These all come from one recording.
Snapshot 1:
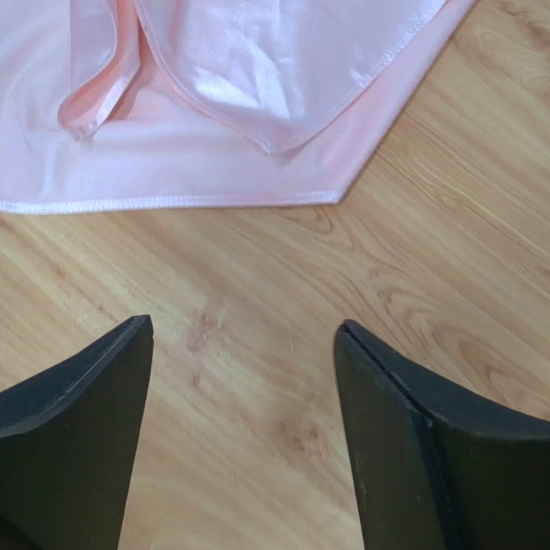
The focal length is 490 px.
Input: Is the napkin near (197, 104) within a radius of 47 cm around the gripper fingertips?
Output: Yes.
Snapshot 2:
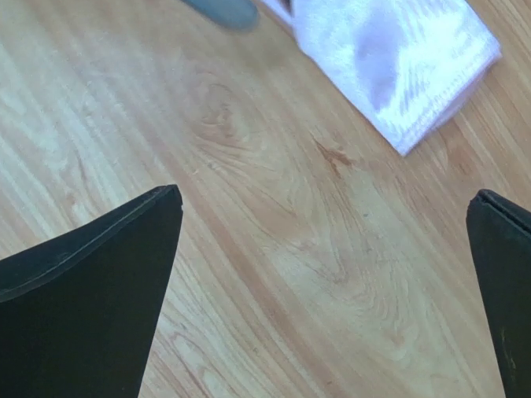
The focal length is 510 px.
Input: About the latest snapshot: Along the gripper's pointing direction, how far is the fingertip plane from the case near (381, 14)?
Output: 14.7 cm.
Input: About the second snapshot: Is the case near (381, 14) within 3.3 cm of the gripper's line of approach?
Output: No.
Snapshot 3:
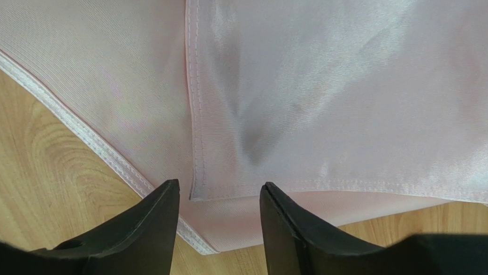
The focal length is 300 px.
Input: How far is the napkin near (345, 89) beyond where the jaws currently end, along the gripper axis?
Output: 5.6 cm.
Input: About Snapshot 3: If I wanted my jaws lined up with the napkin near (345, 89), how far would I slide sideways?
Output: Right 7.3 cm.
